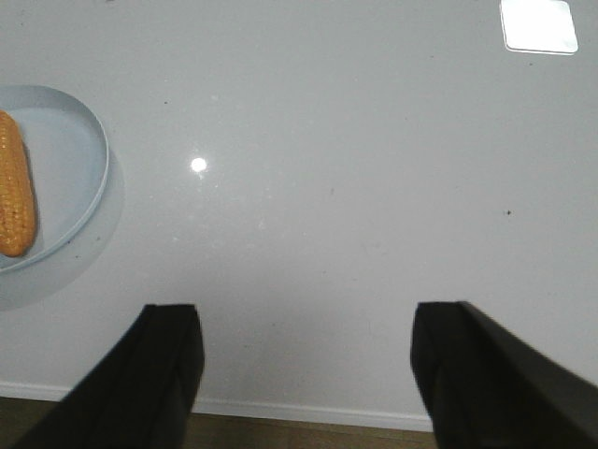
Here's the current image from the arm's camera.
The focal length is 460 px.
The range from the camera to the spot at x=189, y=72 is 18.1in.
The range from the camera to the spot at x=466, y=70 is 18.2in.
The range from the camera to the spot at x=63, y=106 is 17.1in.
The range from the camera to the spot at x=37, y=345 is 13.7in.
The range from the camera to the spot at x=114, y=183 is 15.9in.
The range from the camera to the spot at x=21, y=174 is 15.1in.
